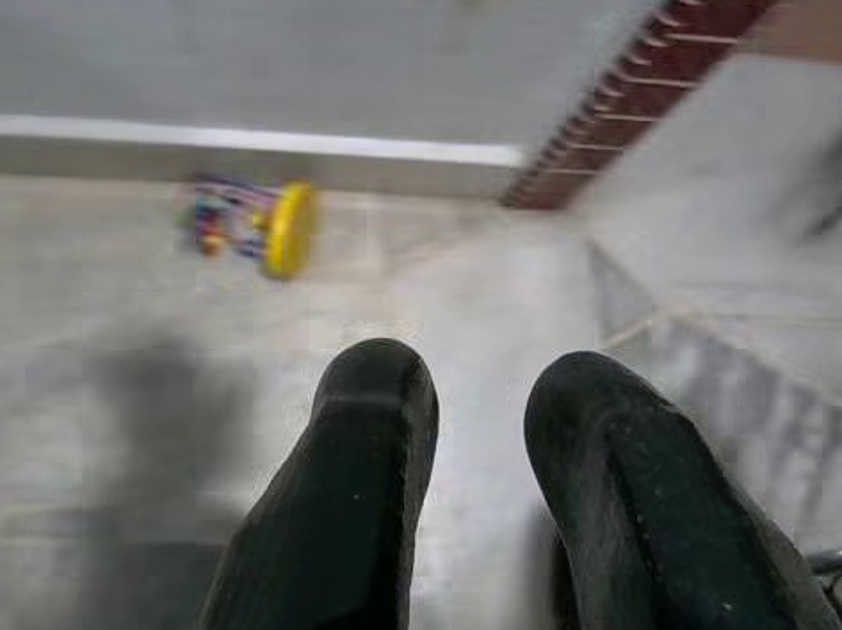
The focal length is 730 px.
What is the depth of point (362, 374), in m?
0.089
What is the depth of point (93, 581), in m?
0.611
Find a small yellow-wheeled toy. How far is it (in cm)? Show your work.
Pixel: (251, 223)
Edges: (193, 206), (312, 235)
Size in pixels = √((312 − 193)² + (235 − 206)²) = 122 px
True size ≈ 11.2 cm
Depth = focal length × true size / size in pixels = 730 × 11.2 / 122 = 67.0 cm
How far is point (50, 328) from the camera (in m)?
0.638
